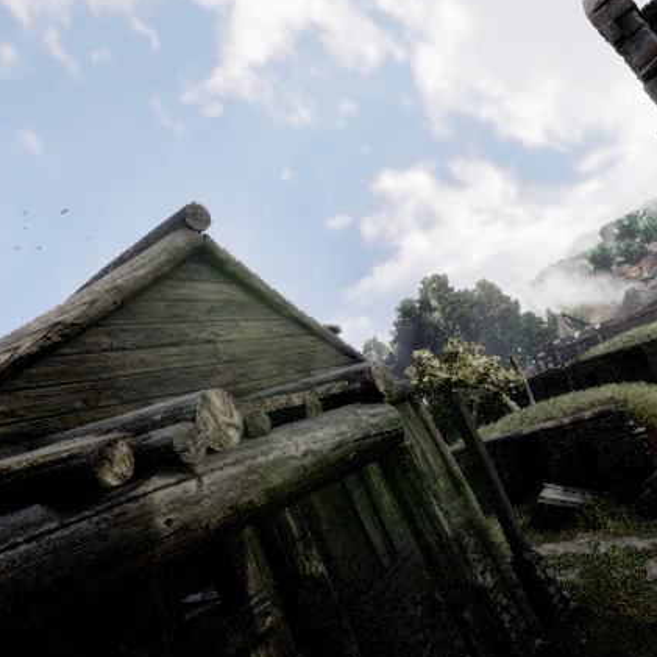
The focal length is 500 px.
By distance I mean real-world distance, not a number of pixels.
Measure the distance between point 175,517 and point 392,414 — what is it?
2.75 metres

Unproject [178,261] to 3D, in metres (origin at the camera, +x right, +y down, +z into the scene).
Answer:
(-2.02, -0.95, 6.84)

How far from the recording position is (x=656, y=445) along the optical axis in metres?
17.2

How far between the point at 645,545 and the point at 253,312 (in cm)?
1138

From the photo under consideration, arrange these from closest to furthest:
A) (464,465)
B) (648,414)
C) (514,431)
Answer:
(648,414) < (514,431) < (464,465)

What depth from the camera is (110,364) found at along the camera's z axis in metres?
5.83

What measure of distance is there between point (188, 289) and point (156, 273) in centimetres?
61

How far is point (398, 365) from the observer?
5189cm

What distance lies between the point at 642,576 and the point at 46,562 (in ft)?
39.2

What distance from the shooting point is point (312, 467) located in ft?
13.5

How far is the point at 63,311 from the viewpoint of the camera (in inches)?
215

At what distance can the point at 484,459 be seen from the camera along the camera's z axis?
448 inches

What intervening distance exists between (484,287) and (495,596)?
66808 mm

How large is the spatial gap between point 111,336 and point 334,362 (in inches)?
164

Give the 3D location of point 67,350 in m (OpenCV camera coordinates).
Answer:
(-2.72, 0.19, 5.51)

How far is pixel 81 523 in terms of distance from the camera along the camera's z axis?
269 cm

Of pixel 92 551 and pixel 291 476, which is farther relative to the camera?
pixel 291 476

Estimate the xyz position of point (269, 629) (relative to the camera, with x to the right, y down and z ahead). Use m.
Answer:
(-0.61, 3.15, 5.82)

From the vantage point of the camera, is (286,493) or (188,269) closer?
(286,493)

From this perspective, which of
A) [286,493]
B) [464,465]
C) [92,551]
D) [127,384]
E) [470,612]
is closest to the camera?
[92,551]

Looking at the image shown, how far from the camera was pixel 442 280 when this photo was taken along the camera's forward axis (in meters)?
51.3

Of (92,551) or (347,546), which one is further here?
(347,546)

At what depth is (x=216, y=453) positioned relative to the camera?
364 cm
